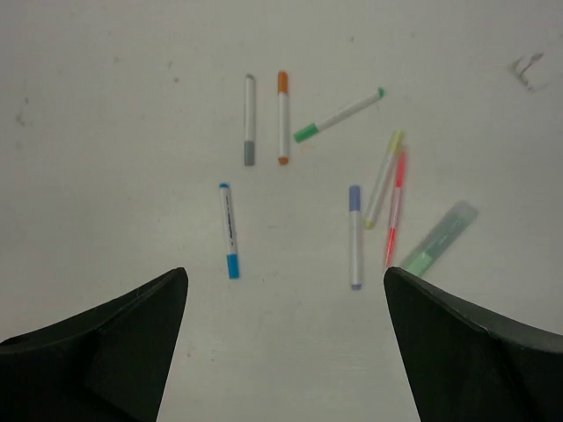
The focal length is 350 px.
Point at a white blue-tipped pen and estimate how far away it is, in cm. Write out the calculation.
Location: (230, 230)
Endpoints: (224, 182), (234, 278)
Span in pixels = sqrt((234 - 224)^2 + (278 - 182)^2) = 97 px
Physical span ≈ 12.3 cm
Distance = focal length * physical span / span in pixels = 350 * 12.3 / 97 = 44.4 cm
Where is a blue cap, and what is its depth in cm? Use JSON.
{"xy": [354, 202], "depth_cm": 41.6}
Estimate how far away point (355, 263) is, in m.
0.406
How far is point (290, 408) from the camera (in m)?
0.409
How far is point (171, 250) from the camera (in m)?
0.461
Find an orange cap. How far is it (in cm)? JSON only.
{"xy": [282, 76], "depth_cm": 45.3}
